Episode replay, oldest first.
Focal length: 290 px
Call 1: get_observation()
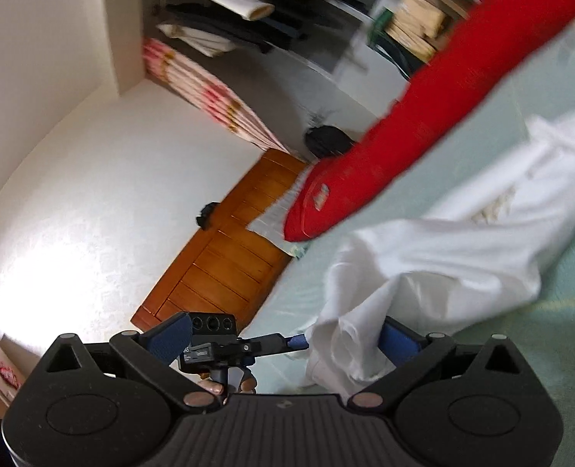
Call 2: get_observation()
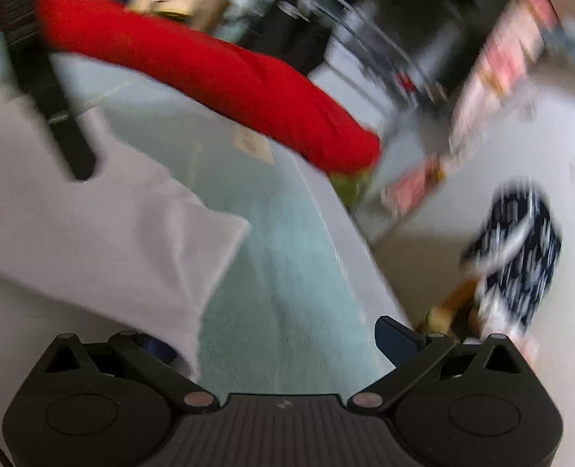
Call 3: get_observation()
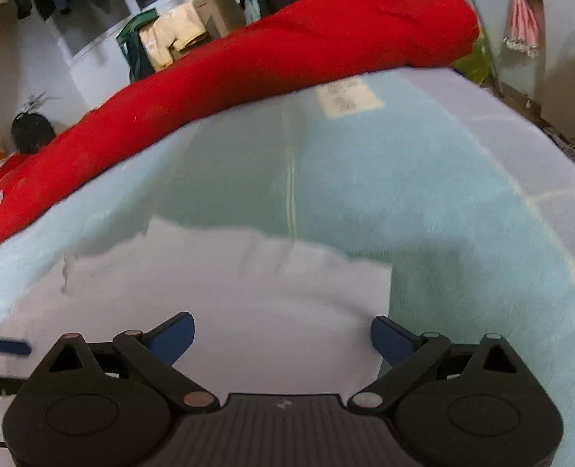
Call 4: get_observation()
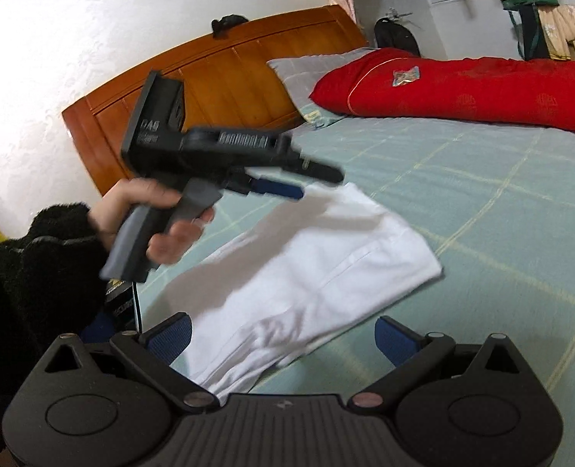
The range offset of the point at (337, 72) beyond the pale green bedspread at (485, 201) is 0.74 m.
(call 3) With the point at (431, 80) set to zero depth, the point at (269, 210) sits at -0.12 m.
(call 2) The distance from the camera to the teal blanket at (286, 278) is 0.22 m.
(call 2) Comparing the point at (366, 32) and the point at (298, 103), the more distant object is the point at (366, 32).
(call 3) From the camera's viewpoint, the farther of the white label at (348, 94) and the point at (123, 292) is the white label at (348, 94).
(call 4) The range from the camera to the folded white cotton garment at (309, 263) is 0.29 m.
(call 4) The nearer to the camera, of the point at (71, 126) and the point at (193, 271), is the point at (193, 271).
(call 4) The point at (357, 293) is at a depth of 0.23 m.
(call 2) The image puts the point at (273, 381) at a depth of 0.14 m.
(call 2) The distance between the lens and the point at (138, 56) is 0.36 m.
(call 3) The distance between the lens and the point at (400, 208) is 0.19 m.
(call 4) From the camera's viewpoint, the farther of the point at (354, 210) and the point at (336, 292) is the point at (354, 210).
